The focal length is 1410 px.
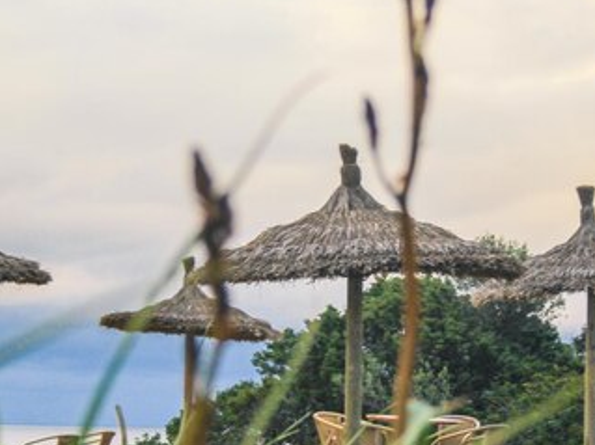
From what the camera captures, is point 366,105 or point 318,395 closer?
point 366,105

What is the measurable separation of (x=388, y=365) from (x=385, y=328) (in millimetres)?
515

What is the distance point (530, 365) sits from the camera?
1753 centimetres

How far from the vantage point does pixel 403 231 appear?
1001 millimetres

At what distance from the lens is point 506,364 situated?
1755cm

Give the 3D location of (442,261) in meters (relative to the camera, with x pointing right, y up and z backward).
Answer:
(1.25, -0.34, -12.10)

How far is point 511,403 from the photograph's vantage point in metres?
16.4

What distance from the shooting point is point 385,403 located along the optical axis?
662 inches

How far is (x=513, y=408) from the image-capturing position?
16158mm

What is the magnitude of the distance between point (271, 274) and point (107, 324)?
400 centimetres

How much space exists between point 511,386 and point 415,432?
16139mm

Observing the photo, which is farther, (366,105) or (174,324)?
(174,324)

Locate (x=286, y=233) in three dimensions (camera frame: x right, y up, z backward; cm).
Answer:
(-10, -10, -1267)

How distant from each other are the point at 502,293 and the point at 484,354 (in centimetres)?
288

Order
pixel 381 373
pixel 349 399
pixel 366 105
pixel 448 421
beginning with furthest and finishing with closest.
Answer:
pixel 381 373
pixel 448 421
pixel 349 399
pixel 366 105

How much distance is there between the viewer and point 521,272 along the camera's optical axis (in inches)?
507

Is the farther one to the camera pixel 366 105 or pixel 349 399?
pixel 349 399

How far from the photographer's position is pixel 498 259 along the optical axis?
12602 millimetres

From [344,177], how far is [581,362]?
20.1 feet

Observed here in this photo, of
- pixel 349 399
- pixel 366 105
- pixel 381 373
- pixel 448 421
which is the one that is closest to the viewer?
pixel 366 105

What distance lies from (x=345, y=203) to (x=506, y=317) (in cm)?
613

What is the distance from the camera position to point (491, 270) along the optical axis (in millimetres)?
12540

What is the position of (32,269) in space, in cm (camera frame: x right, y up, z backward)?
(-313, -55, -1672)
